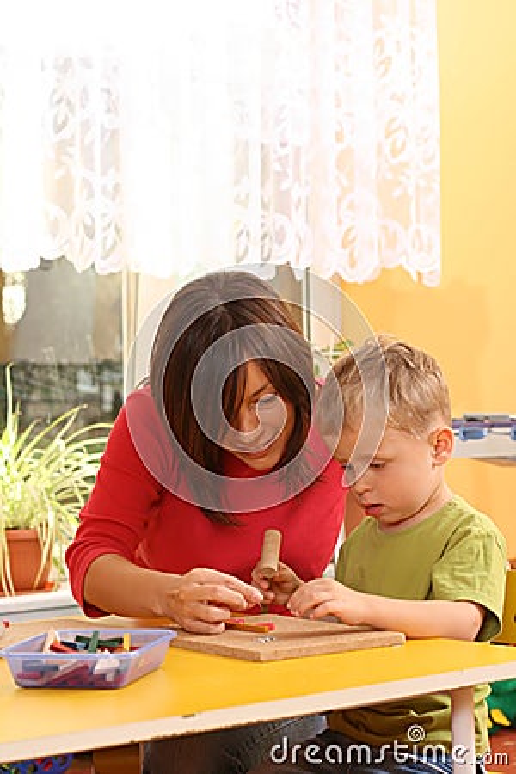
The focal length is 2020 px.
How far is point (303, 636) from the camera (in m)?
1.892
